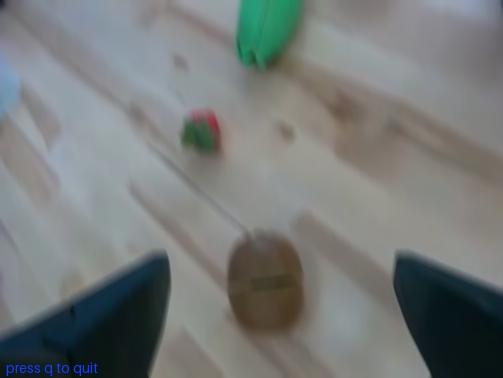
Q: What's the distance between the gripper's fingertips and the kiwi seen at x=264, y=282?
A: 12.3 cm
